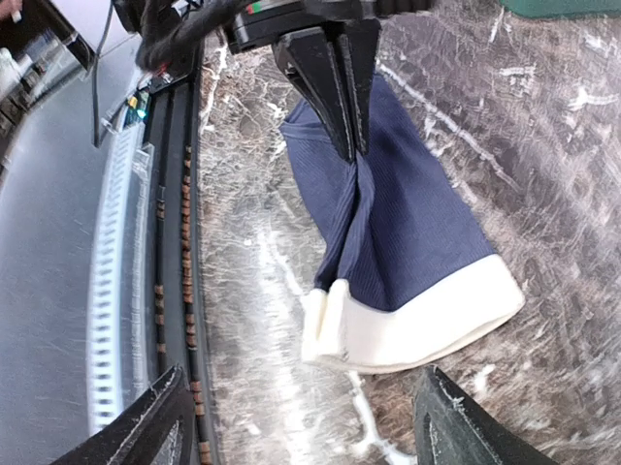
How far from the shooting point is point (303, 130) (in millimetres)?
252

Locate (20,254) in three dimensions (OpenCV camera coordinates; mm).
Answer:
(-389, 30, 346)

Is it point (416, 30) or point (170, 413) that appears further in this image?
point (416, 30)

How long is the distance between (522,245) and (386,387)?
0.13 metres

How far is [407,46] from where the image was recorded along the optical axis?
0.958 ft

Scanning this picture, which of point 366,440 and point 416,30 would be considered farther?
point 416,30

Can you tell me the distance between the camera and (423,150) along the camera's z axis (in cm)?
22.4

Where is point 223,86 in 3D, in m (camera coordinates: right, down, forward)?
(-0.088, -0.165, 0.346)

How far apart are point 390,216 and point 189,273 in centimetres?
15.7

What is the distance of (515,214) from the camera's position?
19.4cm

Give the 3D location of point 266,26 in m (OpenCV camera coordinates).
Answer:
(-0.016, -0.097, 0.135)

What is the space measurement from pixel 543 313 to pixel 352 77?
0.18m

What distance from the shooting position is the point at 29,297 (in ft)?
0.99

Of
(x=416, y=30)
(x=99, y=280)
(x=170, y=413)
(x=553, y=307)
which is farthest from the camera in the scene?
(x=416, y=30)

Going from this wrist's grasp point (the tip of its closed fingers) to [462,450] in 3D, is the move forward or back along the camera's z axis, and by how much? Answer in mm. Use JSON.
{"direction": "back", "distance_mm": 31}

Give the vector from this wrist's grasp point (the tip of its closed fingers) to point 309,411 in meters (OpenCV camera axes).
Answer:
(0.004, 0.057, 0.089)

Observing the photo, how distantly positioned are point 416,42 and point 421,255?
237 mm

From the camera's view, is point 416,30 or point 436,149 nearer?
point 436,149

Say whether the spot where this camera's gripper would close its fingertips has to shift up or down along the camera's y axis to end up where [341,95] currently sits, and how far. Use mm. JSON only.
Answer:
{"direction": "up", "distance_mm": 122}

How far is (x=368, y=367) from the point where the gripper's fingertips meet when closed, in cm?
7.9

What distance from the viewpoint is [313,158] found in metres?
0.23

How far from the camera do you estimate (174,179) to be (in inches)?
11.90

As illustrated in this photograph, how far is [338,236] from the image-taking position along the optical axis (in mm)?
173

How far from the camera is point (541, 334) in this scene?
159 mm

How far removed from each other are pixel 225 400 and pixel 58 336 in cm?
20.5

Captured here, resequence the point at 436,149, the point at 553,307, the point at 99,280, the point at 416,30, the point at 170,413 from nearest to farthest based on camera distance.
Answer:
the point at 170,413 < the point at 553,307 < the point at 436,149 < the point at 99,280 < the point at 416,30

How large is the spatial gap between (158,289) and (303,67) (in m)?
0.20
